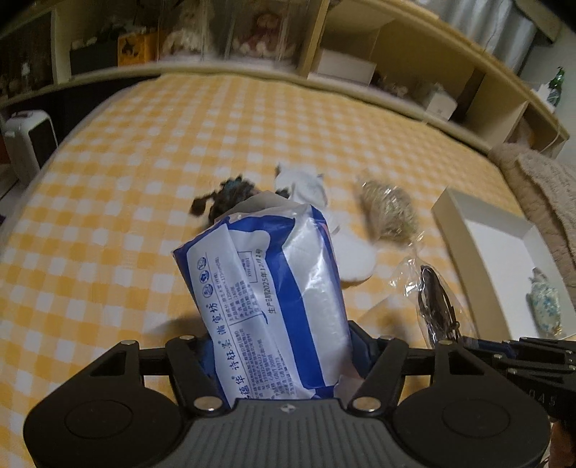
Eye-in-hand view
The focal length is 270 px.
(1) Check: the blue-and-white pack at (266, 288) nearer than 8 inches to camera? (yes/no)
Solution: Yes.
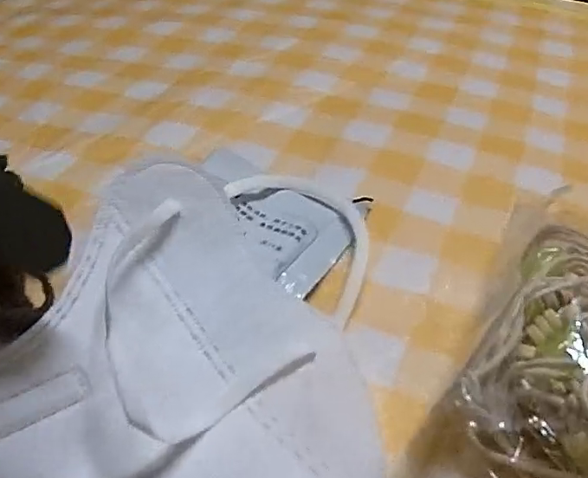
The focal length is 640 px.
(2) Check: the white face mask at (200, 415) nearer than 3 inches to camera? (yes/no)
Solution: No.
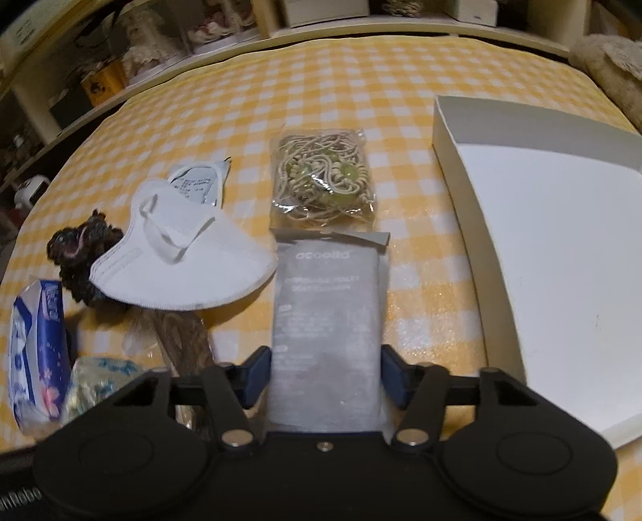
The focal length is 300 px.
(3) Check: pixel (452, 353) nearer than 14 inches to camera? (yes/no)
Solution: Yes.
